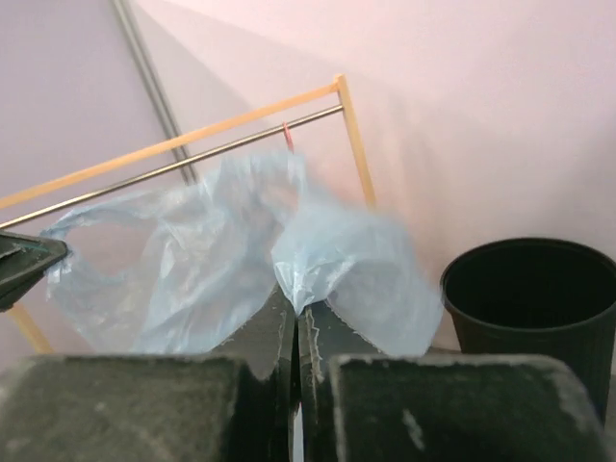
What's the camera depth reading for the spot at pixel (501, 284) in centimeters? Round it. about 71 centimetres
Work out how far the spot at pixel (610, 209) is from the camera's viewpoint. Answer in centimeters. Round it. about 63 centimetres
Guess how far the spot at pixel (121, 403) is from the lens. Answer in centimeters. Round it. about 3 centimetres
